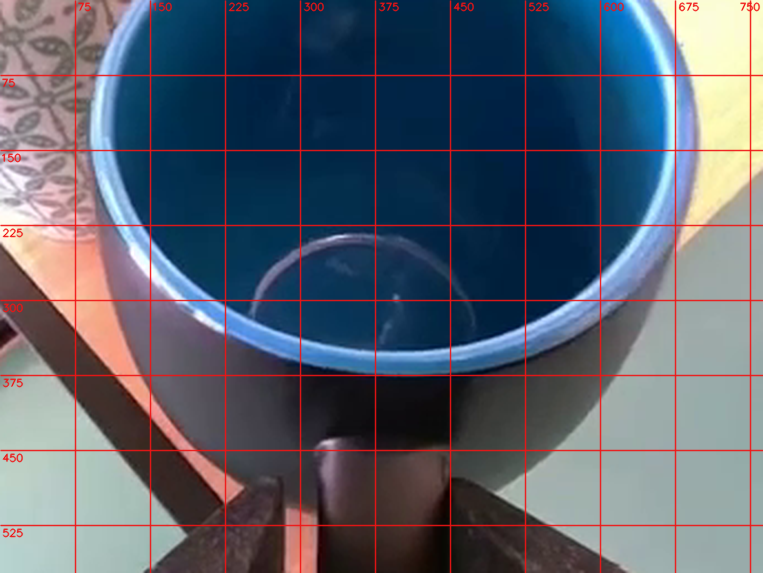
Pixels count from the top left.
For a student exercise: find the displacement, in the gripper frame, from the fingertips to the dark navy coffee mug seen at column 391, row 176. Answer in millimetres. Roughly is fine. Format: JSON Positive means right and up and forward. {"right_mm": 9, "up_mm": 45, "forward_mm": 57}
